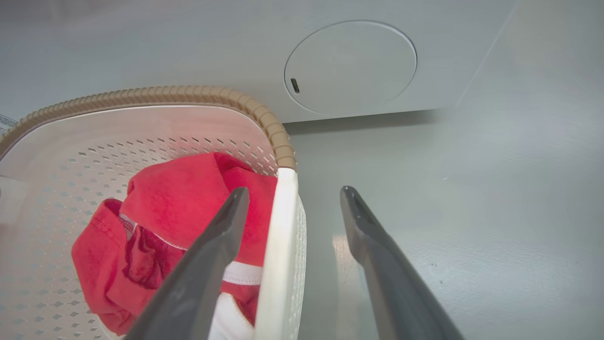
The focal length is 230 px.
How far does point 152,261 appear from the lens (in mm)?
179

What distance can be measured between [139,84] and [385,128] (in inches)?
10.04

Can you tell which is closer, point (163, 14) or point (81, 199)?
point (163, 14)

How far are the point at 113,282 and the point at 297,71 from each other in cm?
22.3

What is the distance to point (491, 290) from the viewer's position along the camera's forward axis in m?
0.193

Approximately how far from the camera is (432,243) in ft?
0.712

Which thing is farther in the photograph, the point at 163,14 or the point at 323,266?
the point at 323,266

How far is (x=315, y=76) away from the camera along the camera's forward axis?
0.199 meters

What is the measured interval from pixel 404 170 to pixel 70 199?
1.171 feet

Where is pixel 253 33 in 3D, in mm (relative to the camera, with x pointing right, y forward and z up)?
(-35, 164, 111)

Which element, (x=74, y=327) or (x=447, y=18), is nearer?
(x=447, y=18)

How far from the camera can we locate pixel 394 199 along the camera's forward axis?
0.789 ft

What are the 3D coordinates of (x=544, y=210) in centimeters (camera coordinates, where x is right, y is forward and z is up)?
(22.0, 20.2, -2.0)

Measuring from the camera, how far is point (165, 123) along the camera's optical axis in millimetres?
199

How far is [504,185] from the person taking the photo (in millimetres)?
218

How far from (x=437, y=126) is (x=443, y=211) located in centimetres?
9.6

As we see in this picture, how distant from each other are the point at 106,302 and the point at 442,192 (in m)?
0.312

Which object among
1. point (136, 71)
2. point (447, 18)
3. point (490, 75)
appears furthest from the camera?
point (490, 75)

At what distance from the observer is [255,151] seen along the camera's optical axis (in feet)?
0.626

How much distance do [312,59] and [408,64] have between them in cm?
7.7

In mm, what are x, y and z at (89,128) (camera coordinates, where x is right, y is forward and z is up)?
(-197, 209, 56)

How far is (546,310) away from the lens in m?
0.178

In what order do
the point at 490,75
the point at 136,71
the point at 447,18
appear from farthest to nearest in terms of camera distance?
1. the point at 490,75
2. the point at 136,71
3. the point at 447,18
